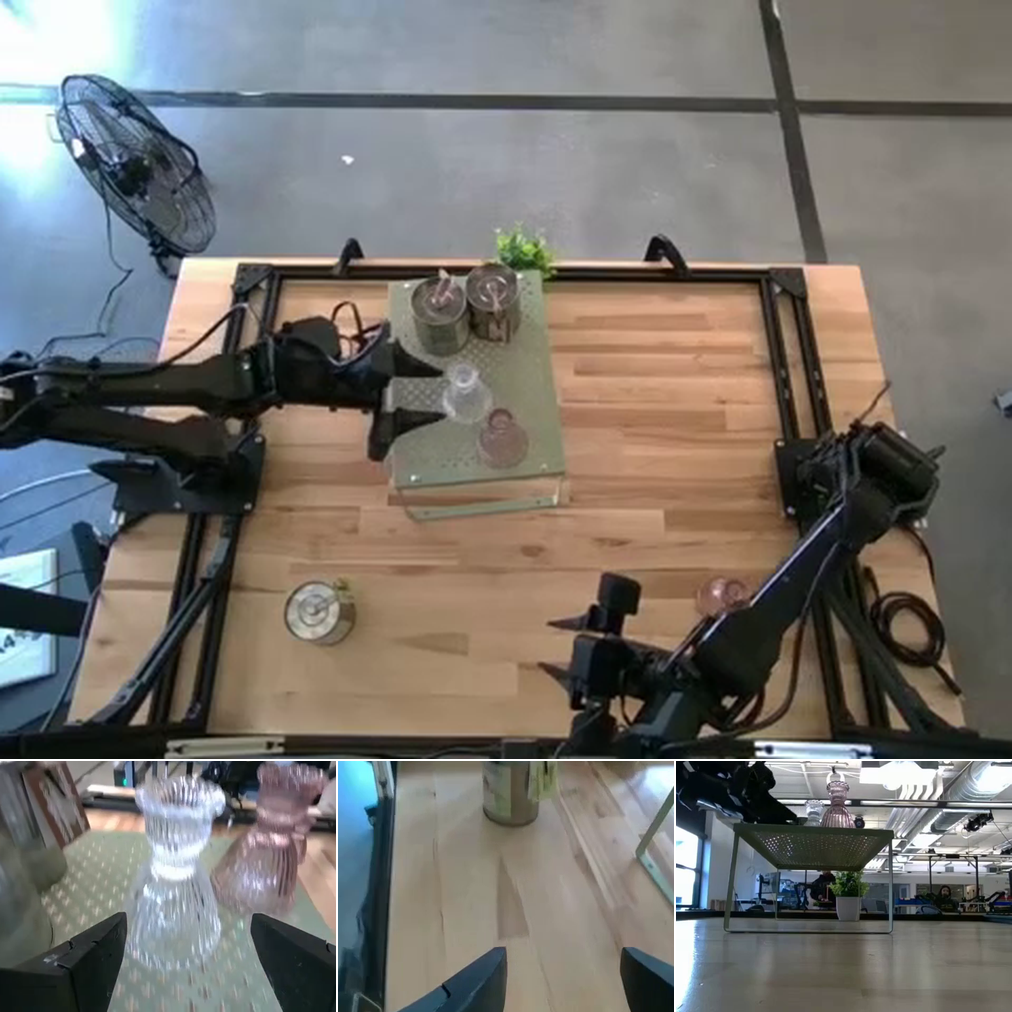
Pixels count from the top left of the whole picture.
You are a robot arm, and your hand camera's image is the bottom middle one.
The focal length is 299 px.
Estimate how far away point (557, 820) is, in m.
0.414
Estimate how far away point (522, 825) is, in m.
0.397
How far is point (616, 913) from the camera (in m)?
0.329
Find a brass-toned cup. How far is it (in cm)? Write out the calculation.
Pixel: (512, 783)
Opposite edges: (483, 783), (557, 783)
Size in the image = 557 - 483 = 74 px
Real size ≈ 8.9 cm
Depth = focal length * real size / size in the image = 299 * 8.9 / 74 = 36.0 cm
